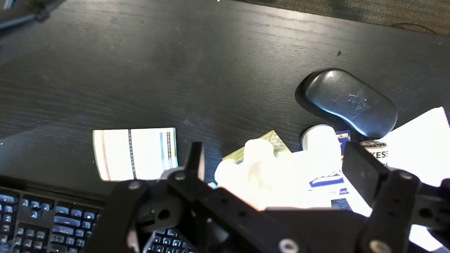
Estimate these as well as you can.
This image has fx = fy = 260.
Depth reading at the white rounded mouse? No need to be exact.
46 centimetres
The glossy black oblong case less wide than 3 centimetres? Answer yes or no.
no
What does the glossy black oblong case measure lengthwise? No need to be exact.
17 centimetres
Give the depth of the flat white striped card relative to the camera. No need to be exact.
48 centimetres
